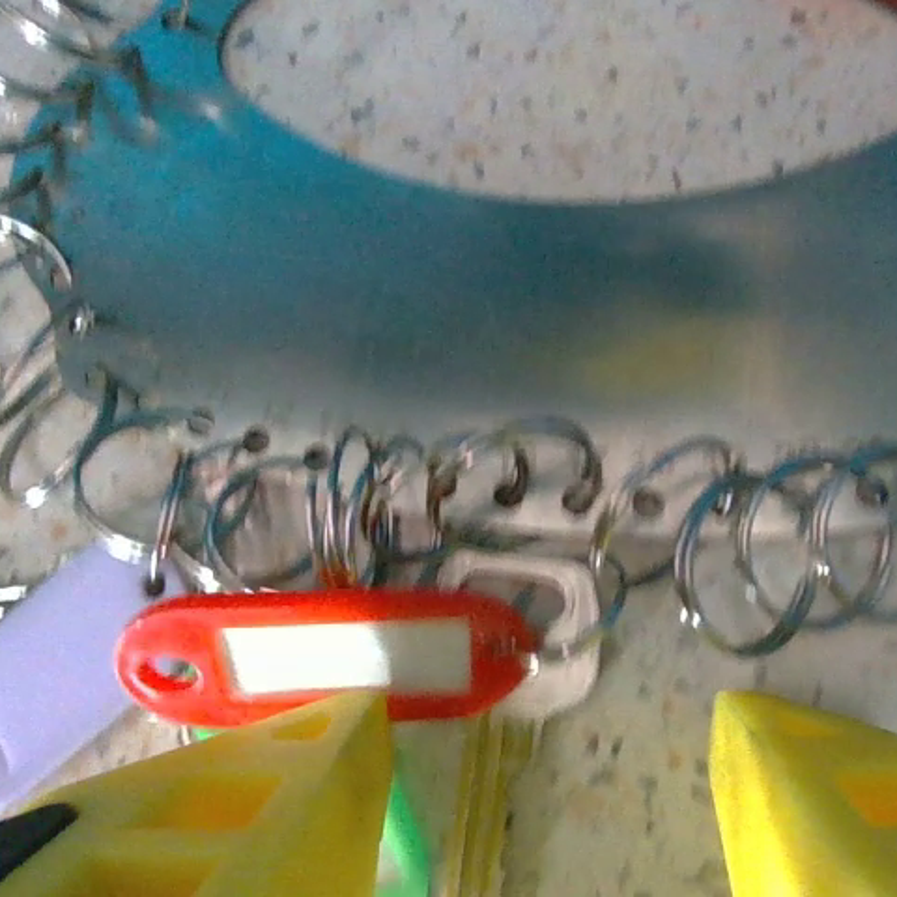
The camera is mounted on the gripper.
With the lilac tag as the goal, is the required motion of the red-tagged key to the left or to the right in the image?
left
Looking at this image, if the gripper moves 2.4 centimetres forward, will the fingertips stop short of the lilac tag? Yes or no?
No
